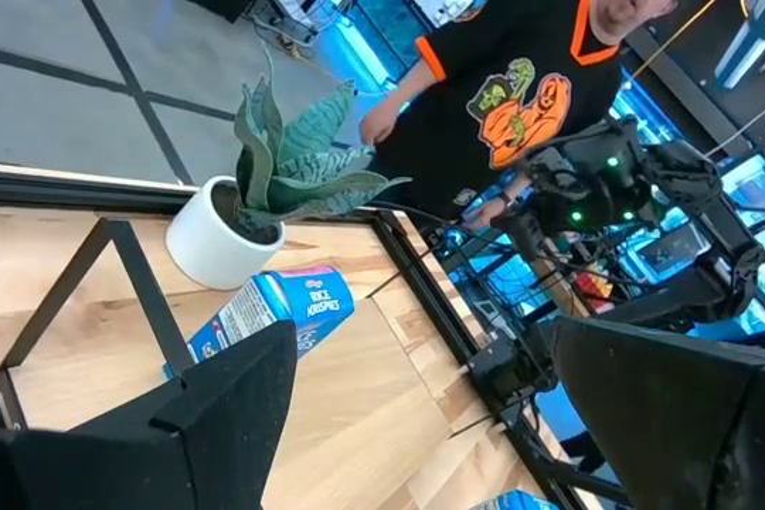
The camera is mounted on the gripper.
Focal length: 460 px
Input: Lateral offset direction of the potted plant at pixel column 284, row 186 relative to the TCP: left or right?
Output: Left.
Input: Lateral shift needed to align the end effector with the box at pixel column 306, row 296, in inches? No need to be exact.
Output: Left: 2 in.
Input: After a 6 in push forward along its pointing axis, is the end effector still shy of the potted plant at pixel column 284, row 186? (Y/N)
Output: Y.
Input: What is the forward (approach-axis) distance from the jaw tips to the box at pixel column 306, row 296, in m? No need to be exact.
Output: 0.16 m.
